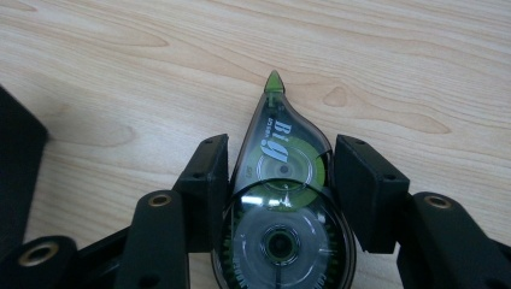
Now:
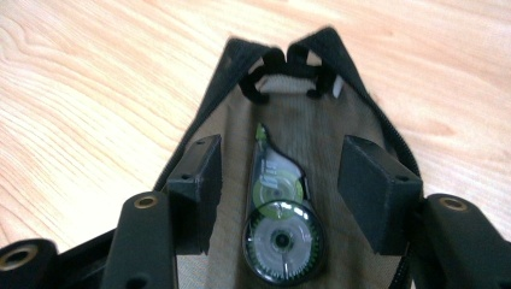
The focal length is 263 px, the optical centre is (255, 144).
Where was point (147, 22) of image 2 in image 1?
out of view
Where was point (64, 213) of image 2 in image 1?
out of view
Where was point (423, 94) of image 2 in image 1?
[197, 118]
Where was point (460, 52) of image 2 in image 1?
[247, 60]
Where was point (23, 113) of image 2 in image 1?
out of view
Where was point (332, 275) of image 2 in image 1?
out of view
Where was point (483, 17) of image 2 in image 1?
[272, 20]
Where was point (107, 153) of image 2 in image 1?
out of view
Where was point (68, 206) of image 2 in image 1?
out of view
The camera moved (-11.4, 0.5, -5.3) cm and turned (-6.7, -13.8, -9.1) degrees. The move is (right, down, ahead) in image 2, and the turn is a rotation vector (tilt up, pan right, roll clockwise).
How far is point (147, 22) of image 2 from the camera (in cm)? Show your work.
Same point in image 1: out of view, so can't triangulate
Depth by eye: about 25.7 cm
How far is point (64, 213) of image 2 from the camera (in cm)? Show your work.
Same point in image 1: out of view, so can't triangulate
Depth by eye: about 19.1 cm
